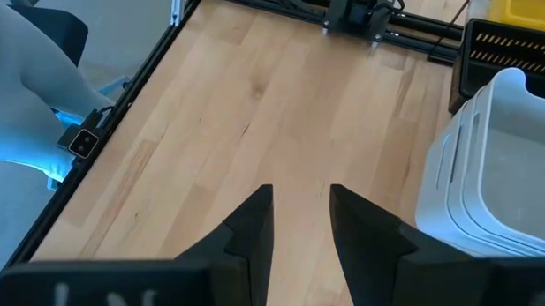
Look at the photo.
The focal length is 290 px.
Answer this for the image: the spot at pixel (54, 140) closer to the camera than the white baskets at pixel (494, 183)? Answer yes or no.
No
